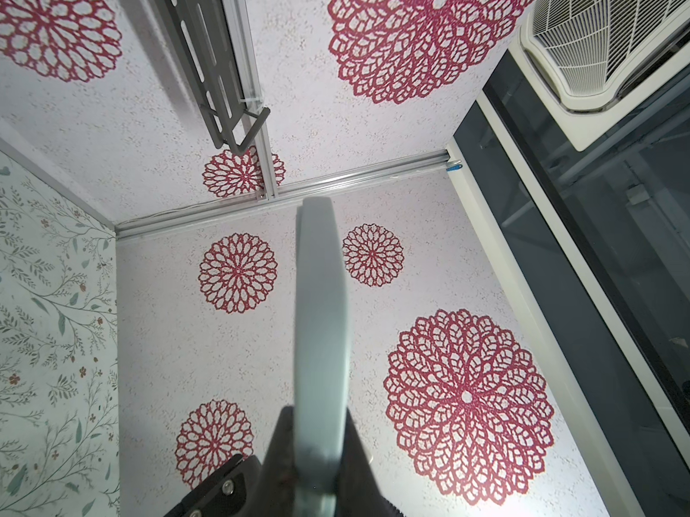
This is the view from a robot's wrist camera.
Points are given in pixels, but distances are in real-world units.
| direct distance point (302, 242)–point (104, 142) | 66 centimetres |
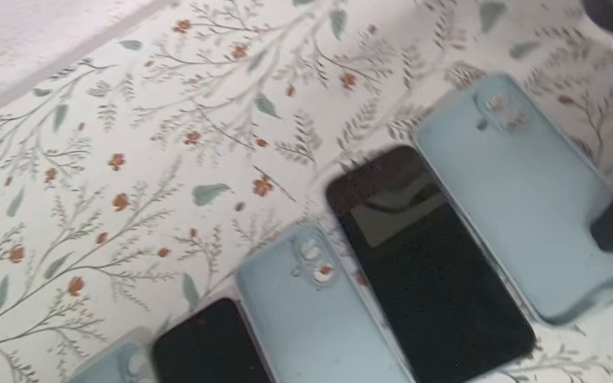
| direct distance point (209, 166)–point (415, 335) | 20 centimetres |
